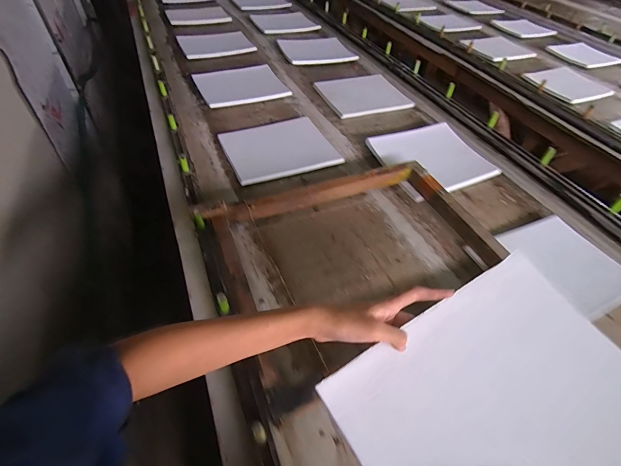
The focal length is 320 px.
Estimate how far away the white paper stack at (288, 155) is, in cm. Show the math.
Endpoints: (217, 134), (344, 162)
Real span ~ 34.4 cm
Span in the image = sqrt((344 - 217)**2 + (162 - 134)**2) = 130 px
Depth = focal length * real span / span in the image = 320 * 34.4 / 130 = 84.7 cm
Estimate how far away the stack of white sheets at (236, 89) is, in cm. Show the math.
Endpoints: (191, 75), (292, 94)
Real span ~ 33.6 cm
Span in the image = sqrt((292 - 191)**2 + (94 - 75)**2) = 103 px
Depth = focal length * real span / span in the image = 320 * 33.6 / 103 = 104.4 cm
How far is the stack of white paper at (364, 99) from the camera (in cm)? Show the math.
Endpoints: (313, 84), (415, 104)
Real span ~ 34.6 cm
Span in the image = sqrt((415 - 313)**2 + (104 - 84)**2) = 104 px
Depth = focal length * real span / span in the image = 320 * 34.6 / 104 = 106.5 cm
